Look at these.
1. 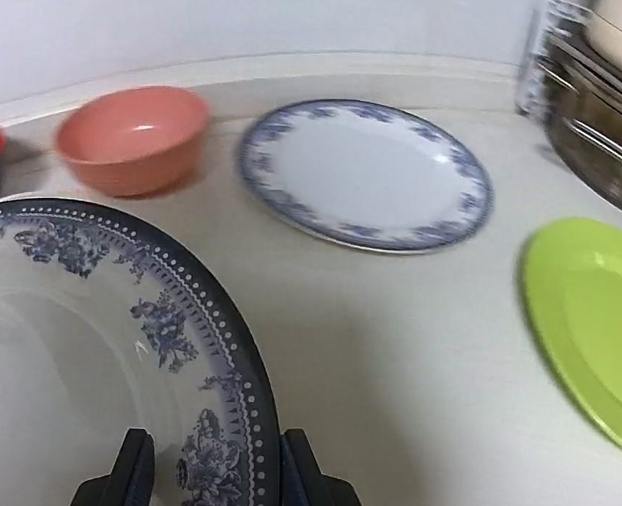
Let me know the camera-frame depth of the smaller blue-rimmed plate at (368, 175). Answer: Approximately 0.383 metres.
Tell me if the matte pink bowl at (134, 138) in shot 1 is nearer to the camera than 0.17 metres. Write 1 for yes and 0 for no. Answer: 0
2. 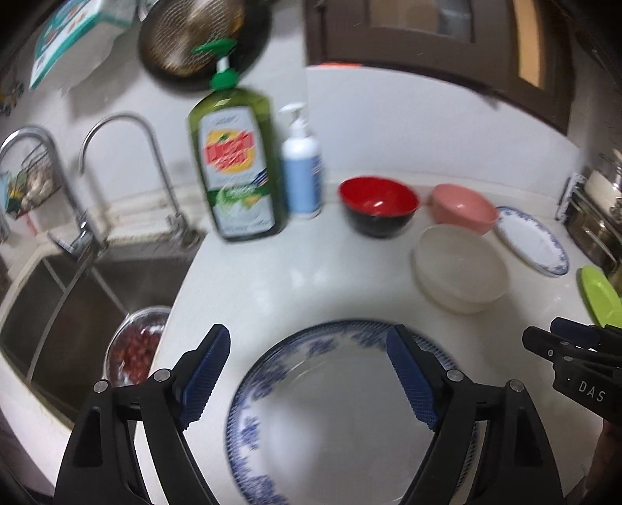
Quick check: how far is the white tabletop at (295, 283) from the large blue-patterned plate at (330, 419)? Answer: Looks like 0.165 metres.
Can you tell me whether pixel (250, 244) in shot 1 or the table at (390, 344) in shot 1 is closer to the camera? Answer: Going with the table at (390, 344) in shot 1.
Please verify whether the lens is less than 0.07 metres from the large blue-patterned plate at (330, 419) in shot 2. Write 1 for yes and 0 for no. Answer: 0
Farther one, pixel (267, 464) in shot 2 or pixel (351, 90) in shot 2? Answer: Pixel (351, 90) in shot 2 is further.
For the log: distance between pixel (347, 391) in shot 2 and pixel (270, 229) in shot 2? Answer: Somewhere around 0.247 metres.
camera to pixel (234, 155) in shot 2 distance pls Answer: Maybe 0.259 metres.
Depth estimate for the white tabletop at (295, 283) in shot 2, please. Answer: The camera is 0.291 metres from the white tabletop at (295, 283) in shot 2.
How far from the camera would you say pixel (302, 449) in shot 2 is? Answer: The depth is 0.154 metres.
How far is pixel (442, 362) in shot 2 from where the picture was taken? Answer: Roughly 0.183 metres from the viewpoint.
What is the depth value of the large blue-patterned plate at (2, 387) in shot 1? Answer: Roughly 0.125 metres from the viewpoint.
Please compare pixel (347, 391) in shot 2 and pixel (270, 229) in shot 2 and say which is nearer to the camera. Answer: That would be pixel (347, 391) in shot 2.
